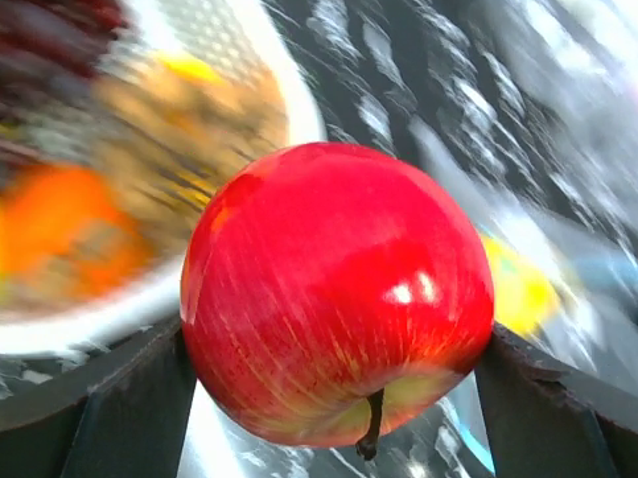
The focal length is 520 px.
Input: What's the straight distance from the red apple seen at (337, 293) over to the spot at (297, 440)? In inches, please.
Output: 1.7 inches
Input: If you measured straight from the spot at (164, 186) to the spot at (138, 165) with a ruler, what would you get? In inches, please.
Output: 0.6 inches
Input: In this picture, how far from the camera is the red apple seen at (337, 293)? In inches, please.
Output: 4.1 inches
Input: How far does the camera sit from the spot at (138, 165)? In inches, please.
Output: 10.3 inches
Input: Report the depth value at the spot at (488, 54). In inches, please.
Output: 21.1 inches
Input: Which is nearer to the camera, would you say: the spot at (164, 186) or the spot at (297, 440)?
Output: the spot at (297, 440)
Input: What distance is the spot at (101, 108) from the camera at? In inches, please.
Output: 10.9 inches
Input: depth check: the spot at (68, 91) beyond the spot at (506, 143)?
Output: no
